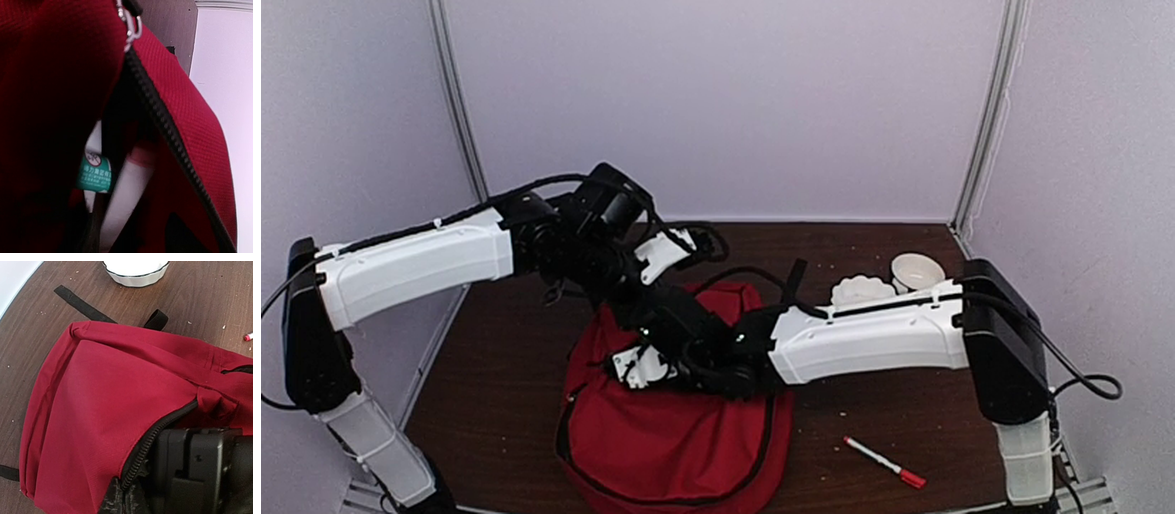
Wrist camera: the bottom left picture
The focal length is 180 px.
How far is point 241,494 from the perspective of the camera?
64 millimetres

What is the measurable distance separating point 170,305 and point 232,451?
0.30m

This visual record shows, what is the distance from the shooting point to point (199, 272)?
321mm

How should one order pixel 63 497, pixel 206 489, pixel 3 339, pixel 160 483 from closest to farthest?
pixel 206 489
pixel 160 483
pixel 63 497
pixel 3 339

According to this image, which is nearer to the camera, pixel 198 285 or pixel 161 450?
pixel 161 450

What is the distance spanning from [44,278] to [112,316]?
25.5cm

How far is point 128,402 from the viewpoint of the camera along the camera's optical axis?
13.3cm

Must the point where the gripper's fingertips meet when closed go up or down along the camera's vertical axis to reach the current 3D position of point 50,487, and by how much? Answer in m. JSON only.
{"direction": "down", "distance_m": 0.056}

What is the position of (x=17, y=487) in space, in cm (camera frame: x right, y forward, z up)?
(-22.2, 27.3, -20.3)

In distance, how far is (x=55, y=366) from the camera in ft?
0.72

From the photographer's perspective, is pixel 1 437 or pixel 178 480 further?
pixel 1 437

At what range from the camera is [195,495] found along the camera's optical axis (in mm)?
62

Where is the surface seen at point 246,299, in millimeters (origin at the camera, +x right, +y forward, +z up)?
(261, 294, 192)

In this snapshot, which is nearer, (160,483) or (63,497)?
(160,483)

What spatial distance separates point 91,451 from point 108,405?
3.8 centimetres

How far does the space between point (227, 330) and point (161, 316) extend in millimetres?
133

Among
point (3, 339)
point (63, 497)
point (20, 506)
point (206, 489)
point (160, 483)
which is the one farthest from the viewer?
point (3, 339)

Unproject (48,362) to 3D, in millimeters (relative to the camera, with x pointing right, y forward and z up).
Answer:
(-104, 220, 35)

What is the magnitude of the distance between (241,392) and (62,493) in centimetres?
20.9

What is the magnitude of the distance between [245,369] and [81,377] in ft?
0.54

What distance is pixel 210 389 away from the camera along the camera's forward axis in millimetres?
149

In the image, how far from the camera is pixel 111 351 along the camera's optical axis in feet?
0.59

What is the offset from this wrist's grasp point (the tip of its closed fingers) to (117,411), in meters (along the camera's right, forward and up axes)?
(-0.005, 0.035, 0.038)

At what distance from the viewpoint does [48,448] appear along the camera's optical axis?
0.18m

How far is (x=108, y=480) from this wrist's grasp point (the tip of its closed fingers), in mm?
10

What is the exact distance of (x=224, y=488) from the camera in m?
0.07

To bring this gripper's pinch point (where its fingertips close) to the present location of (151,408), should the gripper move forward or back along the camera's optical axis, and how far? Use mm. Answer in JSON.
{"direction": "forward", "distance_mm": 32}
